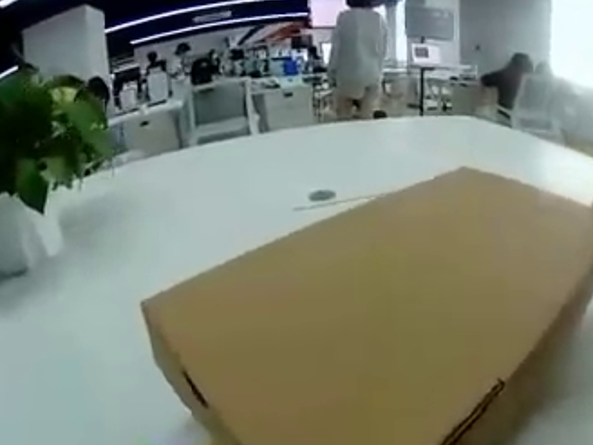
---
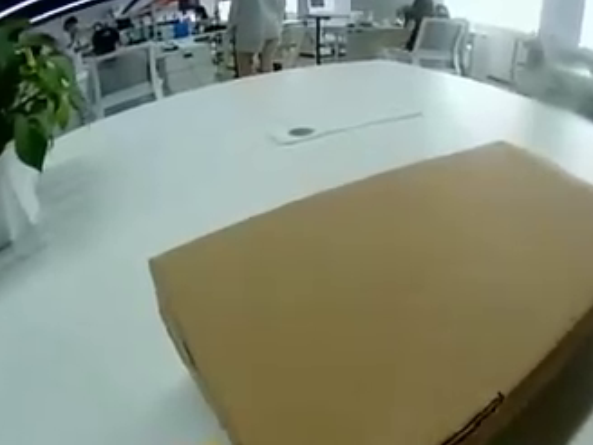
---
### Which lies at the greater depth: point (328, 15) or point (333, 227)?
Point (328, 15)

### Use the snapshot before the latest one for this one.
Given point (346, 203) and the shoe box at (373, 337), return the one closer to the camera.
The shoe box at (373, 337)

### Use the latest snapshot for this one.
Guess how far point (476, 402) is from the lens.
Around 100 millimetres

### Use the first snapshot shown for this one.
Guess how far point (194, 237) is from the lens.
Around 477 millimetres

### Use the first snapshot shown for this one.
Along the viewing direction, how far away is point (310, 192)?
Around 570 millimetres

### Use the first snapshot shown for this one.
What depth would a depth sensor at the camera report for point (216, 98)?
Around 2423 millimetres

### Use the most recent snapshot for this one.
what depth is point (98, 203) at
Around 474 millimetres

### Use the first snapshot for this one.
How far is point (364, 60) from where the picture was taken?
Around 2682 millimetres

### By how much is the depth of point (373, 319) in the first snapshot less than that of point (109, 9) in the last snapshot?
5059 millimetres

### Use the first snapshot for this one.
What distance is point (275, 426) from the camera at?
Around 103 millimetres

